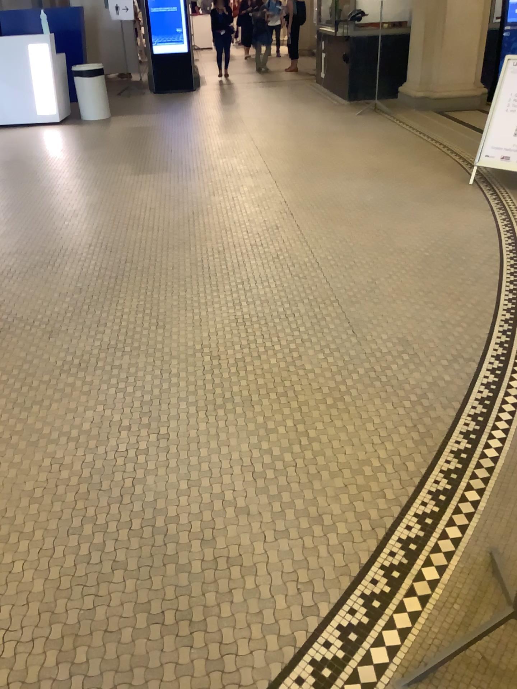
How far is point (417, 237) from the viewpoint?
4.04 m

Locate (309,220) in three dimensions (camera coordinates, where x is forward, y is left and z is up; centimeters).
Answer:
(440, -40, 90)

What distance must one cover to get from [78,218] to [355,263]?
7.72 feet

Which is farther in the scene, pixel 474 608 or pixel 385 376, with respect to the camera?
pixel 385 376

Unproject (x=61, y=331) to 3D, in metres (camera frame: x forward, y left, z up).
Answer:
(3.06, 1.05, 0.03)

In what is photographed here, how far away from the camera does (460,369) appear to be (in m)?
2.63

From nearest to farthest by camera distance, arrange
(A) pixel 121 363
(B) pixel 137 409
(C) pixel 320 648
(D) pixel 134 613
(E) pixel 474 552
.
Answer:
(C) pixel 320 648
(D) pixel 134 613
(E) pixel 474 552
(B) pixel 137 409
(A) pixel 121 363

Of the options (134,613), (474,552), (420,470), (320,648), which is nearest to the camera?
(320,648)

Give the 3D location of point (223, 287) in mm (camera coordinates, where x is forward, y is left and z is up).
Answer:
(3451, 205, 296)

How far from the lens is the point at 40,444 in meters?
2.28

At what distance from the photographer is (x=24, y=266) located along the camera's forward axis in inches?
151

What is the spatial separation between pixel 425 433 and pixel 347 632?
91 cm

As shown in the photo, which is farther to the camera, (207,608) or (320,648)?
(207,608)

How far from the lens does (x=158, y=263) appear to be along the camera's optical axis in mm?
3795

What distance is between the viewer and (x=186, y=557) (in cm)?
178

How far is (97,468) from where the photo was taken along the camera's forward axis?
7.02ft

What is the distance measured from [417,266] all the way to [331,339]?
1058mm

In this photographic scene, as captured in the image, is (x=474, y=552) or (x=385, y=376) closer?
(x=474, y=552)

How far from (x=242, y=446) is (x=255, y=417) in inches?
7.3

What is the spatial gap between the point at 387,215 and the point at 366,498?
9.75ft

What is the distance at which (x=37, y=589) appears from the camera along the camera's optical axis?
1.71 meters

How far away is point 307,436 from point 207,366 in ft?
2.23

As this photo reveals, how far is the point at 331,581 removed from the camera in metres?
1.69
